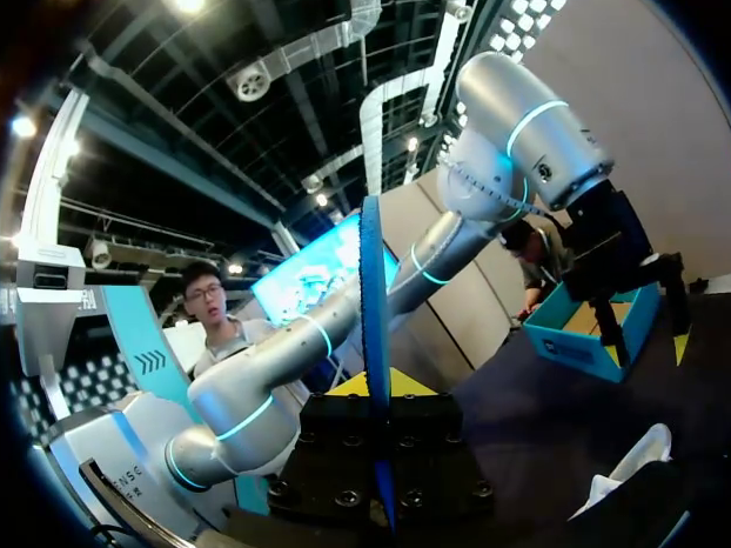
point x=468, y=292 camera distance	206.8 cm.
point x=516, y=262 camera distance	213.4 cm.
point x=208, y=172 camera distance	445.6 cm.
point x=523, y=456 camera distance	35.5 cm.
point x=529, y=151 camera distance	17.2 cm.
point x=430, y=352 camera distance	188.9 cm.
